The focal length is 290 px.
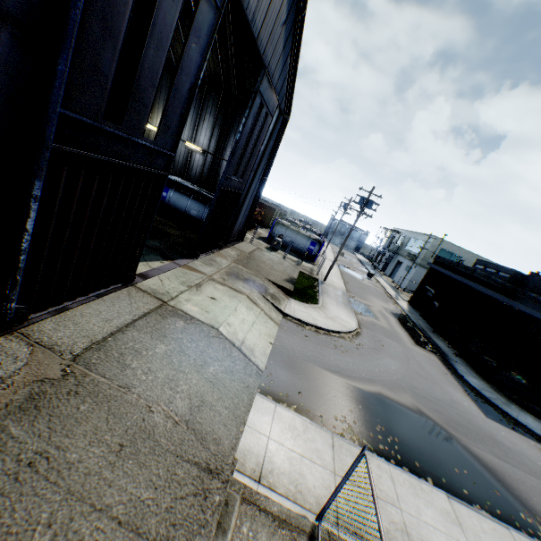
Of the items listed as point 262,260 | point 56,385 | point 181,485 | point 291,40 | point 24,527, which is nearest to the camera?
point 24,527

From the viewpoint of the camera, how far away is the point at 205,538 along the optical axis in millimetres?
4620

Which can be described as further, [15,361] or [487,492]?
[487,492]

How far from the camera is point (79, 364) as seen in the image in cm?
657

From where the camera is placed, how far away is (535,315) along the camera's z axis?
19.7 meters

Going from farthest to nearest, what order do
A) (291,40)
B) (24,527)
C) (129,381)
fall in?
1. (291,40)
2. (129,381)
3. (24,527)

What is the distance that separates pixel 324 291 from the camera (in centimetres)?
2476

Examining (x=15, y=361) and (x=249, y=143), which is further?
(x=249, y=143)

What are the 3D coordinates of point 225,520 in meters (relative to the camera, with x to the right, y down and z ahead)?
(-0.85, 4.75, 5.45)

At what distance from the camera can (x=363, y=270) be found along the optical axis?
52.5 m

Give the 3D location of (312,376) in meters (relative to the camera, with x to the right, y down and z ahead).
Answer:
(1.72, 4.36, 11.90)

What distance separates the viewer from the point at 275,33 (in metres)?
13.5

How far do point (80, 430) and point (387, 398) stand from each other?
12.0m

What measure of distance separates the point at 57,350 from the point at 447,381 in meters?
20.5

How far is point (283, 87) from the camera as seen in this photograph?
1841 cm

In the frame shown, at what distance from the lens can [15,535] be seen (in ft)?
12.2

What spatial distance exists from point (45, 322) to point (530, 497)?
17243 millimetres

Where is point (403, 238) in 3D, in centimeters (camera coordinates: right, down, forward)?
(2637, -642, 5731)

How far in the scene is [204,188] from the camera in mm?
25350

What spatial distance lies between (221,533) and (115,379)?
149 inches

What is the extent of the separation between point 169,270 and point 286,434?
8.87m

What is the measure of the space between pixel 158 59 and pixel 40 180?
4.28m

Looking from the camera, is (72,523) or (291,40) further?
(291,40)
